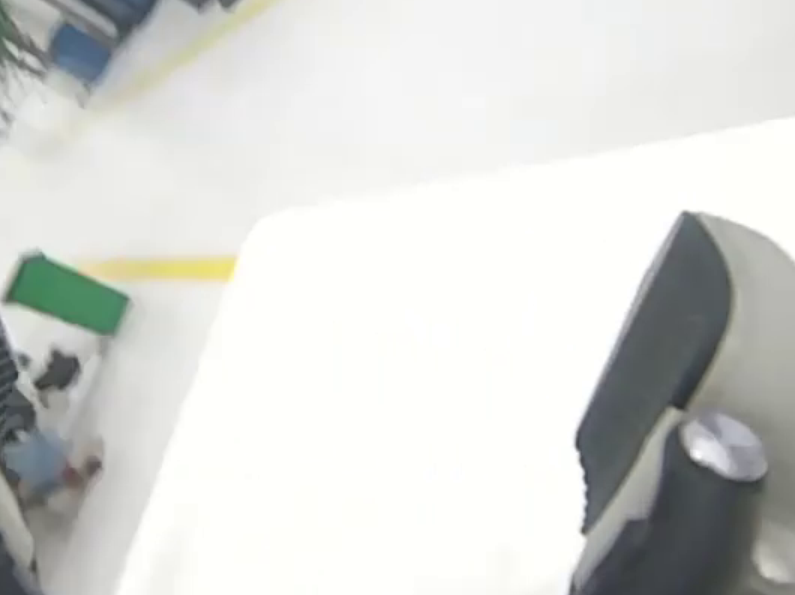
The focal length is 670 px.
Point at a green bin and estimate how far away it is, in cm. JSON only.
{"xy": [48, 288], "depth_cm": 278.2}
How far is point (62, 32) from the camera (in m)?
5.205
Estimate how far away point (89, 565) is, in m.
2.237
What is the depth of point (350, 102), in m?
2.239
